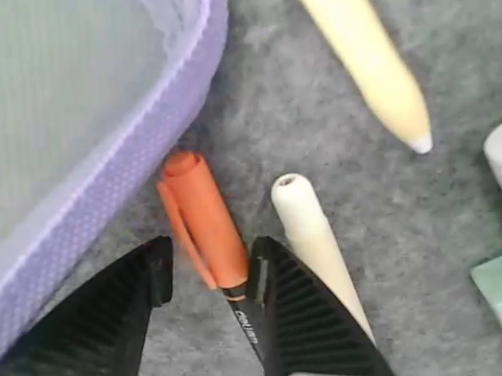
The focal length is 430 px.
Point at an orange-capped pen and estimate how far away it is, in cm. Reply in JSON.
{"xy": [202, 221], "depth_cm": 12.0}
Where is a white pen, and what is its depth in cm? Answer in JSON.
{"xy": [316, 238], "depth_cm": 12.1}
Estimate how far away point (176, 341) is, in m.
0.147
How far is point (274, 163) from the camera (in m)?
0.115
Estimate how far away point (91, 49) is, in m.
0.104
